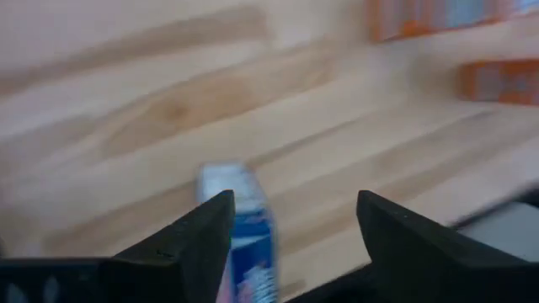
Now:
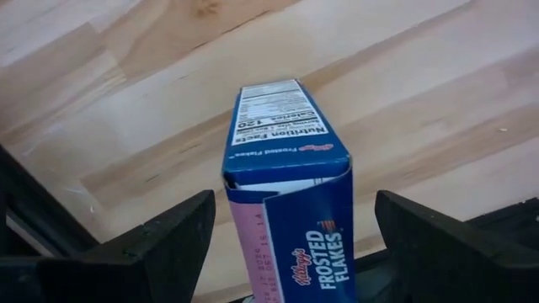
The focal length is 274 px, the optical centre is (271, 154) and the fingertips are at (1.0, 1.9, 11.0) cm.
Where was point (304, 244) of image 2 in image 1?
[247, 279]
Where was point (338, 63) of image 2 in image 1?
[271, 151]
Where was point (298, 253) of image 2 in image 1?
[244, 284]
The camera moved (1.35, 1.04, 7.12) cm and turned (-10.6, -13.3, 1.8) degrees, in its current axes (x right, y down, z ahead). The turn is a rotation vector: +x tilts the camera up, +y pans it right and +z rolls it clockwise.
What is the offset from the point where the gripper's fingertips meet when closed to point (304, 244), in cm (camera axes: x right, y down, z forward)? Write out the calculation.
Match in image 1: (247, 279)
Lens distortion: small, but there's too little parallax to triangulate reliably
Depth by eye ~ 9.3 cm
Right of the camera = (x - centre x) * depth / focal length = (304 - 271) * 9.3 / 274 = 1.1 cm
Down from the camera = (y - centre y) * depth / focal length = (244 - 154) * 9.3 / 274 = 3.1 cm
Offset = (right, down, depth) - fingertips = (1.1, 3.1, 9.3) - (1.0, 1.9, 11.0) = (0.1, 1.2, -1.7) cm
Between the fingers? yes
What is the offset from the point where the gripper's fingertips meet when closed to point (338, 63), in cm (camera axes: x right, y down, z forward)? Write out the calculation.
Match in image 1: (271, 151)
Lens distortion: small
Without the rotation = (271, 151) rotated by (10.6, 13.3, -1.8) degrees = (336, 98)
Disparity in y = 98 - 63 = 35 px
Pixels from centre = 98 - 154 = -56 px
Depth = (focal length * move down - pixels from centre * move ahead) / disparity = (274 * 1.04 - (-56) * 7.12) / 35 = (284.96 - (-398.72)) / 35 = 683.68 / 35 = 19.5 cm
Right of the camera = (x - centre x) * depth / focal length = (338 - 271) * 19.5 / 274 = 4.8 cm
Down from the camera = (y - centre y) * depth / focal length = (63 - 154) * 19.5 / 274 = -6.5 cm
Offset = (right, down, depth) - fingertips = (4.8, -6.5, 19.5) - (1.0, 1.9, 11.0) = (3.8, -8.4, 8.5) cm
Between the fingers? no
